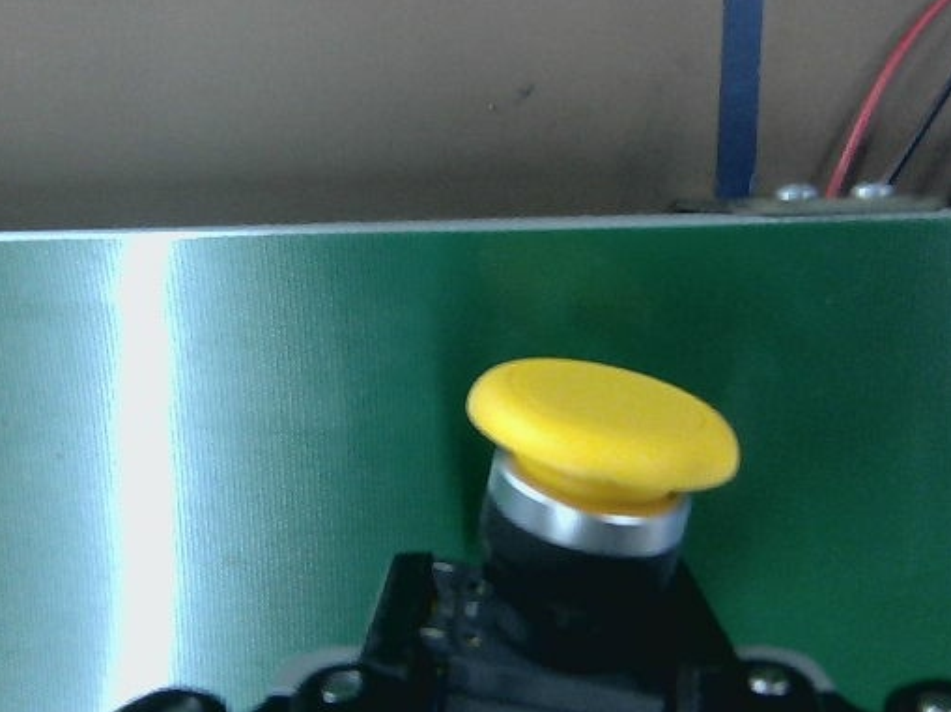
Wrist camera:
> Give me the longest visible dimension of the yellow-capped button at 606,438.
0.043 metres.
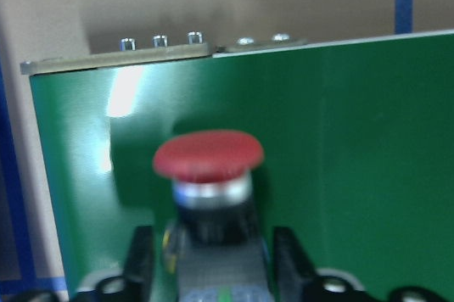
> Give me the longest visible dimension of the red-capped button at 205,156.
0.047 metres.
